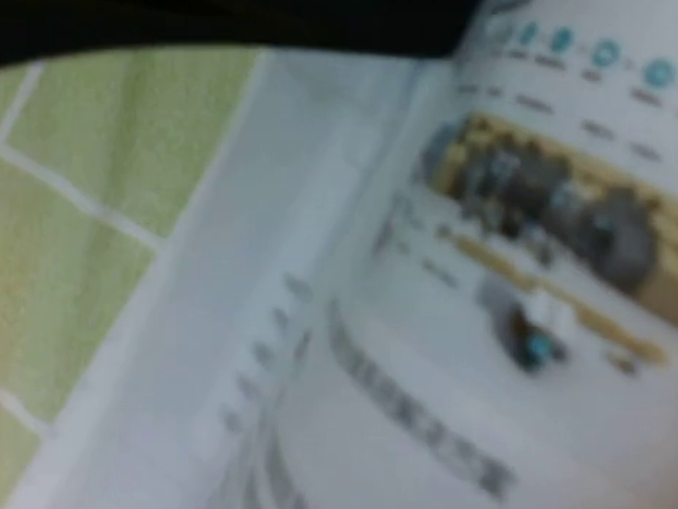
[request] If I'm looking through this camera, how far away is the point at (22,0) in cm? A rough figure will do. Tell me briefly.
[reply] Maybe 9 cm.
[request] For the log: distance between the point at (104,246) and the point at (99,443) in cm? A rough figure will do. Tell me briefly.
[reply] Close to 3 cm.
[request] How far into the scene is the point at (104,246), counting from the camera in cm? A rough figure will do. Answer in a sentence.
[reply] Its depth is about 16 cm.
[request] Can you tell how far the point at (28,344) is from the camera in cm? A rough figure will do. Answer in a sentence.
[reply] It's roughly 16 cm from the lens.
